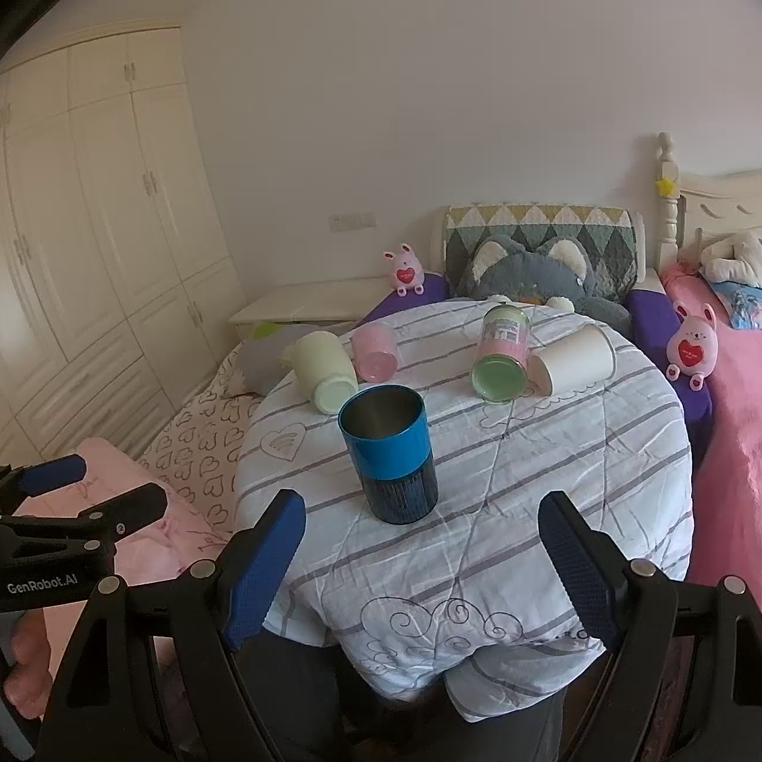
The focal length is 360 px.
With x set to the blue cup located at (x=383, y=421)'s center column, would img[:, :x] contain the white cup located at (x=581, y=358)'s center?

No

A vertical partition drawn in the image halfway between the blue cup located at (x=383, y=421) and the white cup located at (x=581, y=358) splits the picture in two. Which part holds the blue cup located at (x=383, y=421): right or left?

Left

